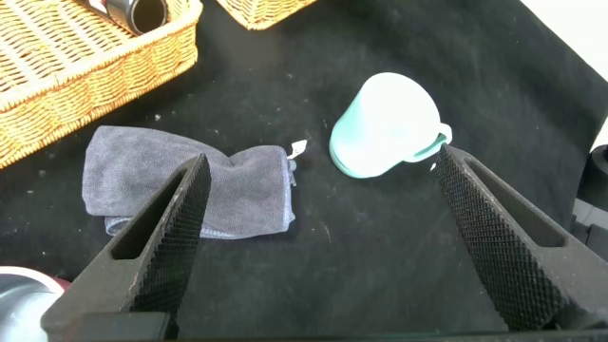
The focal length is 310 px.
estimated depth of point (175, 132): 0.291 meters
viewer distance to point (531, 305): 0.078 meters
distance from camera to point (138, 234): 0.080 meters
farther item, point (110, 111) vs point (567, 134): Point (567, 134)
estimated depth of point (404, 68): 0.430 meters
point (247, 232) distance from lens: 0.256 meters
